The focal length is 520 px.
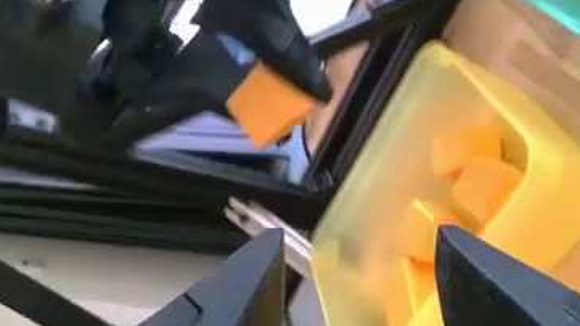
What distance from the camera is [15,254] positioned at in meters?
2.840

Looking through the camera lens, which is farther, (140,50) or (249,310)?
(140,50)

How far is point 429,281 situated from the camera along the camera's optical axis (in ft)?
1.121

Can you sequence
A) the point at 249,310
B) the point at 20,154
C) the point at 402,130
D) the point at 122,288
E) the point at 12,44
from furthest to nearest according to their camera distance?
1. the point at 122,288
2. the point at 20,154
3. the point at 402,130
4. the point at 12,44
5. the point at 249,310

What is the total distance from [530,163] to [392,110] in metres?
0.131

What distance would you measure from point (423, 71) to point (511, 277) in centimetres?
26.1

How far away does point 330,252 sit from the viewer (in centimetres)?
40.3

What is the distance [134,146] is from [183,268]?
285.3 cm

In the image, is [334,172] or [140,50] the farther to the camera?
[334,172]

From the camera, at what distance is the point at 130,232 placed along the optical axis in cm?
283.3

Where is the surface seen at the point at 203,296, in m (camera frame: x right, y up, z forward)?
(-0.012, -0.019, 0.075)

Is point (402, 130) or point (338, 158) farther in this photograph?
point (338, 158)

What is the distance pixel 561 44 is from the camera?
303 millimetres

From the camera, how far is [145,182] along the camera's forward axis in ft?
1.464

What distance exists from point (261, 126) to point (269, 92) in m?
0.016

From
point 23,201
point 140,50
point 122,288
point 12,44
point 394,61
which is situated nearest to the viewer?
point 12,44

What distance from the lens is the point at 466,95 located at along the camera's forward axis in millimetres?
328

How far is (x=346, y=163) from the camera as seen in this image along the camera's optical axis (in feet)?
1.616

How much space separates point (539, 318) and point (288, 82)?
187 mm

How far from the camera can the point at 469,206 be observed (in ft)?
0.992

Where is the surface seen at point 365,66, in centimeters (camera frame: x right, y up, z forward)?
(7.1, 9.0, 48.2)

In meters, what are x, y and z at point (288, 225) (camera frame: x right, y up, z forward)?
(-0.001, -0.059, 0.494)
